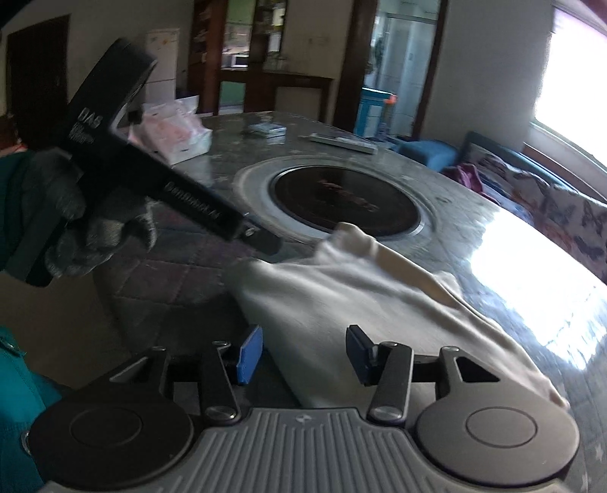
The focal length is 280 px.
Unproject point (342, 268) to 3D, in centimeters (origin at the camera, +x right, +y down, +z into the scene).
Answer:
(3.3, 0.6, 24.6)

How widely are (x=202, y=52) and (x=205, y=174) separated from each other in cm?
383.6

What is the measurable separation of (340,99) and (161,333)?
2.424 m

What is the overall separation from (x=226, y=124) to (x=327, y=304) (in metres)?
0.659

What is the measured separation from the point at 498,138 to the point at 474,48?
66.5 cm

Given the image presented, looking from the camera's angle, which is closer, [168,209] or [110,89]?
[110,89]

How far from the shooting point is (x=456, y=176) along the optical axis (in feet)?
4.303

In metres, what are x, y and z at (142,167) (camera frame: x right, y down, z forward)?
(-0.095, -0.056, 0.139)

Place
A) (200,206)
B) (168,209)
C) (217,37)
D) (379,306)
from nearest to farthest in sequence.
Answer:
(200,206)
(379,306)
(168,209)
(217,37)

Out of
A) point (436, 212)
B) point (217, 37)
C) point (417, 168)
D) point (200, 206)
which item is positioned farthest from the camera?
point (217, 37)

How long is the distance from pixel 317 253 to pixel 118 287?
187 millimetres

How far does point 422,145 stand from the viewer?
1.329 metres

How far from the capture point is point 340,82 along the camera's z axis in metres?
1.972

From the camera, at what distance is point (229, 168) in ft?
1.442

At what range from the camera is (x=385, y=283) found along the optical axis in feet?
0.776

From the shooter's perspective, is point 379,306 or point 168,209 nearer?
point 379,306

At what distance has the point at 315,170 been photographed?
481 millimetres

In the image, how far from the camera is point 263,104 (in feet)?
7.687

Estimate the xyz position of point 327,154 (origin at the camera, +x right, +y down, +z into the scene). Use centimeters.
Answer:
(5.0, -22.7, 55.9)

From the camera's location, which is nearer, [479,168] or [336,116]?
[479,168]

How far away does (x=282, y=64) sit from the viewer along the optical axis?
2083 millimetres

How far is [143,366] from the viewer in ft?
0.243

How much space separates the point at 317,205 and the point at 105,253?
0.276 meters
